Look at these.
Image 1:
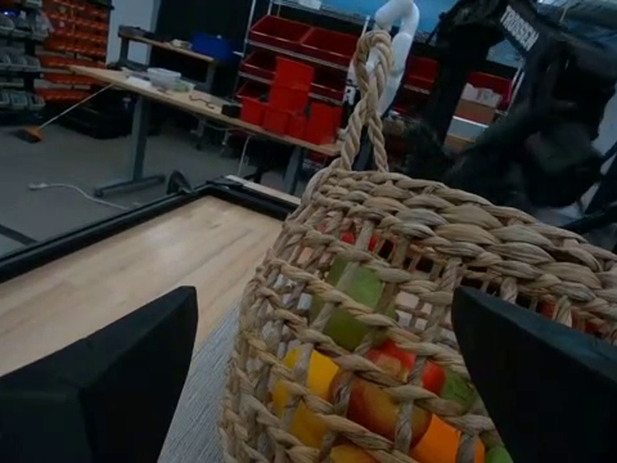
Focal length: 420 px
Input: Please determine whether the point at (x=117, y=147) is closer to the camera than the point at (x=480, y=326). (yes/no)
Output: no
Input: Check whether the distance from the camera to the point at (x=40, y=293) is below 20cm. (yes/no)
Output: no
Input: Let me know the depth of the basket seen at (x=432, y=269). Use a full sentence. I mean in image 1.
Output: In camera coordinates, the basket seen at (x=432, y=269) has a depth of 18.3cm.
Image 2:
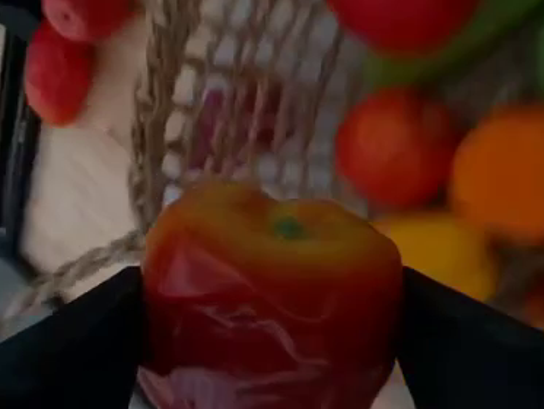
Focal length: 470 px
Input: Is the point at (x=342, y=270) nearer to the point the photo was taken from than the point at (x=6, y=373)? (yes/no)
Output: no
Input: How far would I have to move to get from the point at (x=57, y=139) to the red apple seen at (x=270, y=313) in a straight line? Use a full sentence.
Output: A straight line from the point at (x=57, y=139) to the red apple seen at (x=270, y=313) would be 57.4cm long.
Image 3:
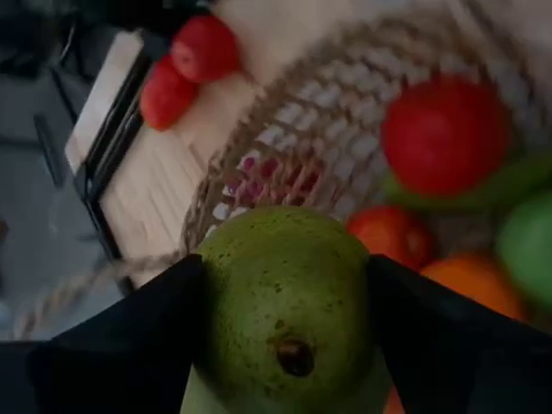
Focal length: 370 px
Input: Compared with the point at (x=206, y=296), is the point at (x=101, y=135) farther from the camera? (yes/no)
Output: yes
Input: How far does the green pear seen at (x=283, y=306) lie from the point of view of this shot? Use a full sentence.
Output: In this image, the depth of the green pear seen at (x=283, y=306) is roughly 8.1cm.
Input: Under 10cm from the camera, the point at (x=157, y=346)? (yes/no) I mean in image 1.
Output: yes
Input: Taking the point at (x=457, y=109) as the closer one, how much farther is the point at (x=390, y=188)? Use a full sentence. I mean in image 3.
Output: Compared with the point at (x=457, y=109), the point at (x=390, y=188) is farther from the lens by 8.3cm.
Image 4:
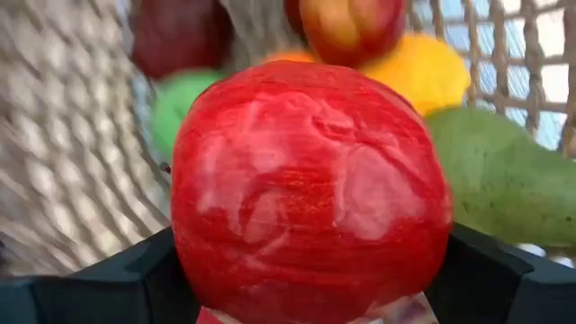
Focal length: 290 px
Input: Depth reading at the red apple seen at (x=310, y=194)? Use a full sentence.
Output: Along the camera's viewing axis, the red apple seen at (x=310, y=194) is 6.1cm out.
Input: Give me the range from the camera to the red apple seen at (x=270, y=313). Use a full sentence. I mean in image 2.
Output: The red apple seen at (x=270, y=313) has a depth from the camera of 8.2cm.
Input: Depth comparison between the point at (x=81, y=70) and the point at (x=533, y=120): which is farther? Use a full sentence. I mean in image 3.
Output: When the point at (x=81, y=70) and the point at (x=533, y=120) are compared by camera distance, the farther is the point at (x=81, y=70).
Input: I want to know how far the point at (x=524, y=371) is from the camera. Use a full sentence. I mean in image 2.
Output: The estimated depth of the point at (x=524, y=371) from the camera is 6.5cm.
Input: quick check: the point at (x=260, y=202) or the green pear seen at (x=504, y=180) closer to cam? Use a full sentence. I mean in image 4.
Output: Of the point at (x=260, y=202) and the green pear seen at (x=504, y=180), the camera is closer to the point at (x=260, y=202).
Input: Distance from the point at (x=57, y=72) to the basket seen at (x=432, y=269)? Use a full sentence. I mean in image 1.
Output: In the real scene, the basket seen at (x=432, y=269) and the point at (x=57, y=72) are separated by 486.3cm, point to point.
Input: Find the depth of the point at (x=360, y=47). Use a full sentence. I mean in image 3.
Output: The point at (x=360, y=47) appears at a camera distance of 21.3cm.
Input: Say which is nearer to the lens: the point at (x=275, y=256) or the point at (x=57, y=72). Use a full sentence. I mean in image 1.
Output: Between the point at (x=275, y=256) and the point at (x=57, y=72), the one more in the foreground is the point at (x=275, y=256).
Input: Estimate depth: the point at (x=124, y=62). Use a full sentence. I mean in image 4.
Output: The picture puts the point at (x=124, y=62) at a depth of 23.5cm.
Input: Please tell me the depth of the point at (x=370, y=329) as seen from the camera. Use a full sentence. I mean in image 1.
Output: The point at (x=370, y=329) appears at a camera distance of 18.2cm.
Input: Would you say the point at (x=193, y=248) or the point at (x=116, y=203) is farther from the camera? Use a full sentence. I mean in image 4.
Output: Depth comparison of the point at (x=193, y=248) and the point at (x=116, y=203): the farther is the point at (x=116, y=203).
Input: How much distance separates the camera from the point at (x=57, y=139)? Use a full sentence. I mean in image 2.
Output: Along the camera's viewing axis, the point at (x=57, y=139) is 57.8cm out.
